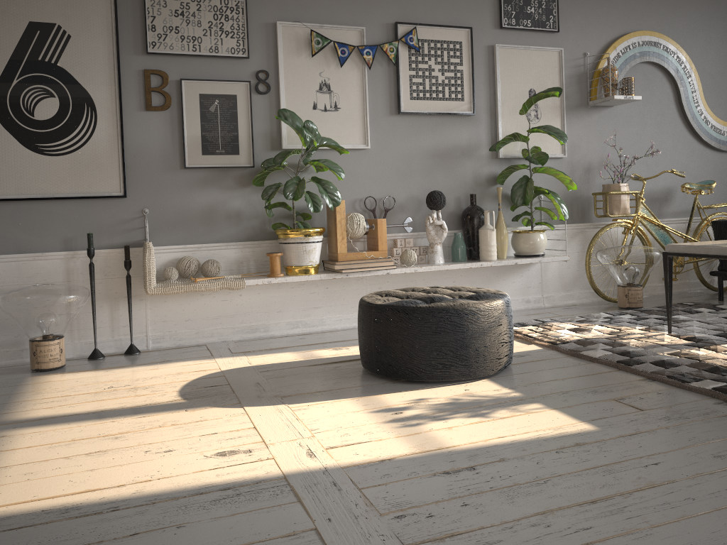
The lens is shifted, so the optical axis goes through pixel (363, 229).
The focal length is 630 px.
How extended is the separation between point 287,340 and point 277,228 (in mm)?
700

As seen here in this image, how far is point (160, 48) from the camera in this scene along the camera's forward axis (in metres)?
3.66

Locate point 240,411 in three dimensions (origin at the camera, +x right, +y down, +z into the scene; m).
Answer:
(-0.47, 0.70, 2.41)

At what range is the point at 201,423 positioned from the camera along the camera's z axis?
2.29 meters

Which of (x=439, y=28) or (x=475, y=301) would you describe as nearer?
(x=475, y=301)

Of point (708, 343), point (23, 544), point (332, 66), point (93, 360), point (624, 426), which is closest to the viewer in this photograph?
point (23, 544)

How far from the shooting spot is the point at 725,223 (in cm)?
449

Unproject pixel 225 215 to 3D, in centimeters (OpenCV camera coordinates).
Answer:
(-84, -9, 382)

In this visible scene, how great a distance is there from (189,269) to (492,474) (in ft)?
7.70

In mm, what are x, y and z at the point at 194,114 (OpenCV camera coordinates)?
(-1005, -683, 3729)

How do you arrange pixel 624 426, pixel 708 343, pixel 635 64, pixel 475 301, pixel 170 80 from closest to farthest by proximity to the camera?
1. pixel 624 426
2. pixel 475 301
3. pixel 708 343
4. pixel 170 80
5. pixel 635 64

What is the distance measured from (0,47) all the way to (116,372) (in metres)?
1.86

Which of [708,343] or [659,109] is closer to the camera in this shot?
[708,343]

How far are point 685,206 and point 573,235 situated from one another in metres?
1.13

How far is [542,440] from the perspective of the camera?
6.53 ft

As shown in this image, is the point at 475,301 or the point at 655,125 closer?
the point at 475,301

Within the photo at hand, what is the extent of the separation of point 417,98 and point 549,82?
3.53 ft

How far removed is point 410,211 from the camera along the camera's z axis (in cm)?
424

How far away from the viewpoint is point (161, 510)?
5.30 ft

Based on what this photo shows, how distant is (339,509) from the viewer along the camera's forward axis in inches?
62.1

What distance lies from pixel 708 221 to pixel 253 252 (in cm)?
353

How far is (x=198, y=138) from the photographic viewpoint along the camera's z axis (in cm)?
374

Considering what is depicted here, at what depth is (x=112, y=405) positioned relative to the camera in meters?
2.56
